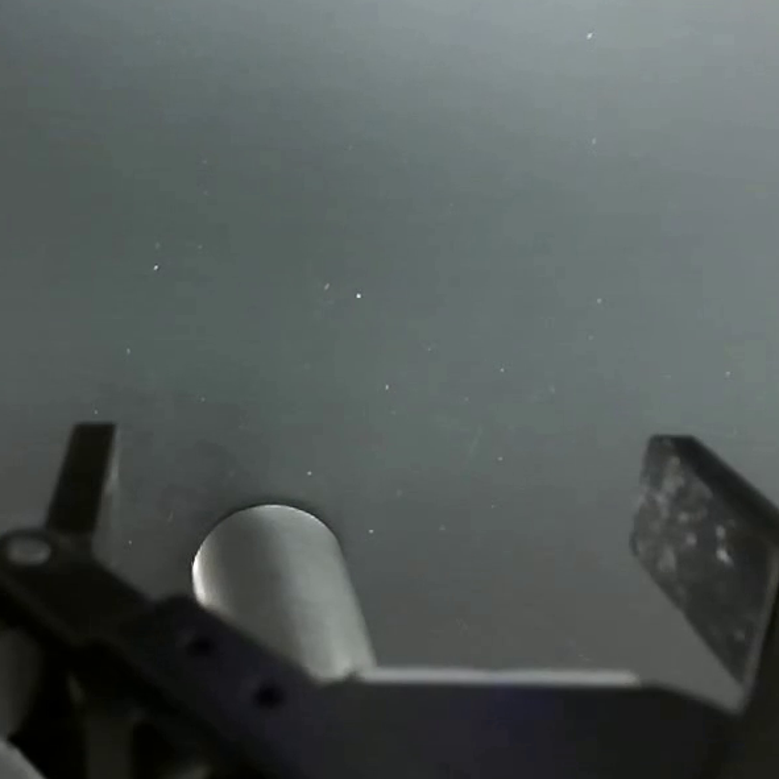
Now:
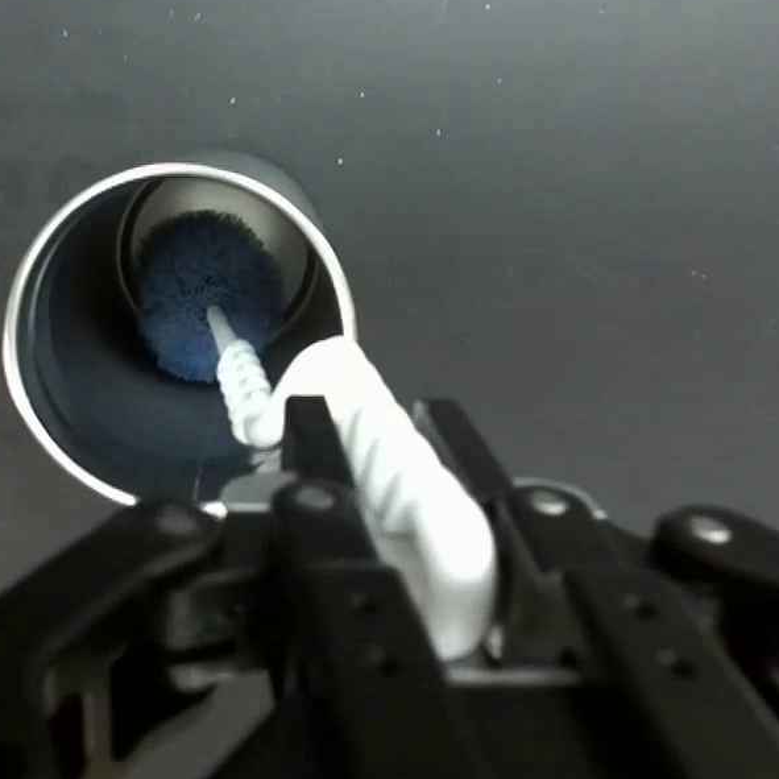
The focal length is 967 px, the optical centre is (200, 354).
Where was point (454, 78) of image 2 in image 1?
[463, 498]
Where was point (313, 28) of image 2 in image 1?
[378, 442]
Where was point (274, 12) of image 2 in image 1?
[355, 425]
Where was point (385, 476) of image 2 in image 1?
moved
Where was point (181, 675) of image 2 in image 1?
on the gripper
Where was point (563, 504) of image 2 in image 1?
on the gripper
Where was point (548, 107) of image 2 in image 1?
[519, 532]
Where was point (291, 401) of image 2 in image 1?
moved
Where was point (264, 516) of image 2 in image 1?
on the gripper
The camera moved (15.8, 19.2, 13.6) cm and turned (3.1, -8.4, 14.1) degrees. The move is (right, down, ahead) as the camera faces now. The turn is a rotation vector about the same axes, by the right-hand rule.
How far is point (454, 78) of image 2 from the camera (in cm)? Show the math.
Same point in image 1: (463, 498)
Lens distortion: small
Without the rotation = (463, 498) rotated by (-3.1, 8.4, -14.1) degrees = (661, 470)
Disparity in y = 470 - 78 = 392 px
Pixels from centre = 470 - 354 = 116 px
Depth = (focal length · move down - pixels from centre · move ahead) / disparity = (967 · 19.2 - 116 · 13.6) / 392 = (18566.4 - 1577.6) / 392 = 16988.8 / 392 = 43.3 cm
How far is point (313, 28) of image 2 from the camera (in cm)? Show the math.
Same point in image 1: (378, 442)
Lens distortion: small
Without the rotation = (378, 442) rotated by (-3.1, 8.4, -14.1) degrees = (553, 433)
Disparity in y = 433 - 28 = 405 px
Pixels from centre = 433 - 354 = 79 px
Depth = (focal length · move down - pixels from centre · move ahead) / disparity = (967 · 19.2 - 79 · 13.6) / 405 = (18566.4 - 1074.4) / 405 = 17492 / 405 = 43.2 cm
